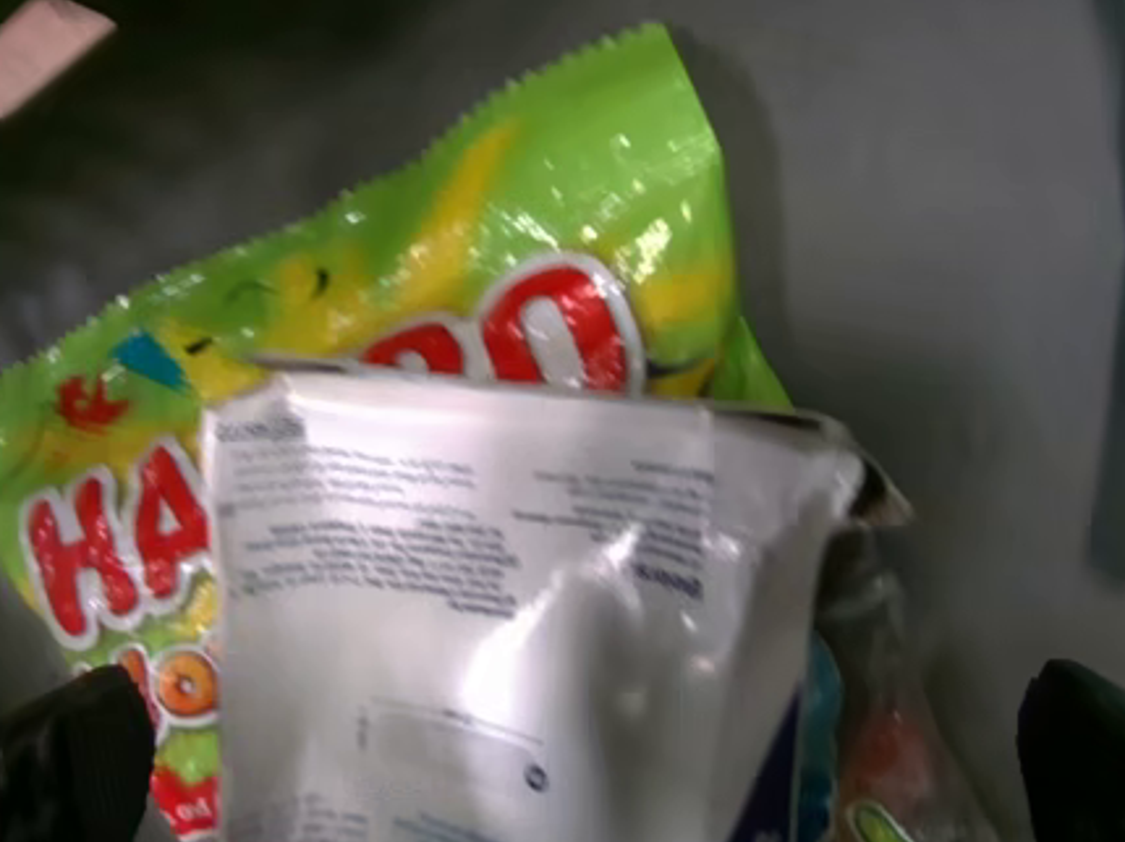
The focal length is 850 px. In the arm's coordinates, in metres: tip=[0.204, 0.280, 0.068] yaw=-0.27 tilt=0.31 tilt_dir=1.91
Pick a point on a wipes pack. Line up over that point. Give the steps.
Wipes pack: at (521, 558)
Where the gripper would land: (590, 689)
Error right in the picture ≈ -0.008 m
Error up in the picture ≈ 0.015 m
Picture right, in the arm's axes = (cos(yaw), sin(yaw)) = (cos(-0.27), sin(-0.27)) = (0.964, -0.267)
Picture up, in the arm's axes = (-sin(yaw), cos(yaw)) = (0.267, 0.964)
Move = error right · picture right + error up · picture up = -0.008 · (0.964, -0.267) + 0.015 · (0.267, 0.964) = (-0.004, 0.017) m
Goal = tip + move = (0.204, 0.280) + (-0.004, 0.017) = (0.200, 0.297) m
Distance to move = √((-0.004)² + 0.017²) = 0.017 m
Lined up before the move (within 0.02 m)? 0.017 < 0.02, so yes
